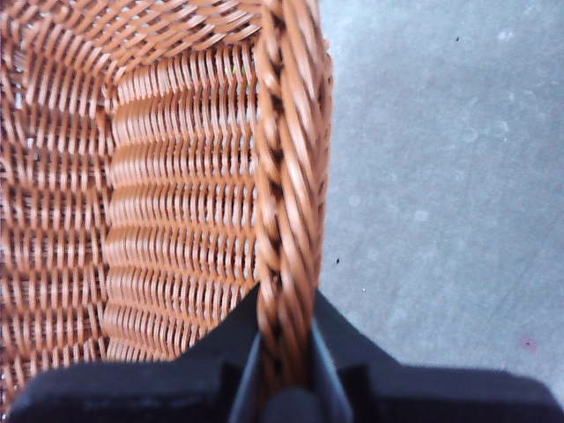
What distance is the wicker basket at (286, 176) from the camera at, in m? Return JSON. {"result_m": 0.093}
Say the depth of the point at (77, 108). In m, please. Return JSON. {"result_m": 0.227}
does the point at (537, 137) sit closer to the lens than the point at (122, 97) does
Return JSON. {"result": false}
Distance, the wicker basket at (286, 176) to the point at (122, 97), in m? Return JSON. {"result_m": 0.182}
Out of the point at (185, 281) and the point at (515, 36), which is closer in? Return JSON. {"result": "point at (185, 281)"}
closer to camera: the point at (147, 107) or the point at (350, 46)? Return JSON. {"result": "point at (147, 107)"}
